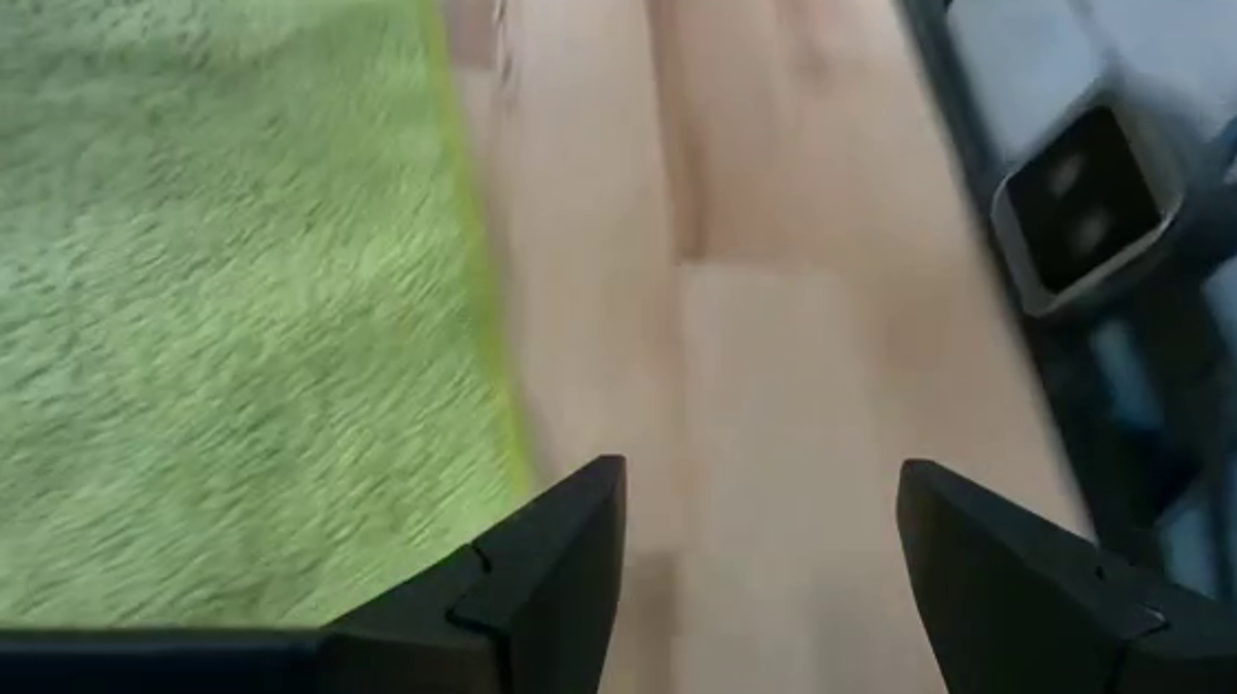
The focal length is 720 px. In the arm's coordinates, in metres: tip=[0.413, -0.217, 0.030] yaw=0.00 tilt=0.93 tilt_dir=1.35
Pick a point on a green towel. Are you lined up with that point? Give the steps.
Green towel: at (261, 443)
Spot straight below the gripper: (703, 567)
Gap right in the picture ≈ -0.085 m
Gap up in the picture ≈ 0.015 m
Picture right, in the arm's axes = (cos(yaw), sin(yaw)) = (cos(0.00), sin(0.00)) = (1.000, 0.000)
Picture up, in the arm's axes = (-sin(yaw), cos(yaw)) = (0.000, 1.000)
Move = gap right × picture right + gap up × picture up = -0.085 × (1.000, 0.000) + 0.015 × (0.000, 1.000) = (-0.085, 0.015) m
Target = tip + move = (0.413, -0.217) + (-0.085, 0.015) = (0.328, -0.202) m
Distance to move = √((-0.085)² + 0.015²) = 0.086 m
Lined up (within 0.02 m)? 0.086 ≥ 0.02, so no
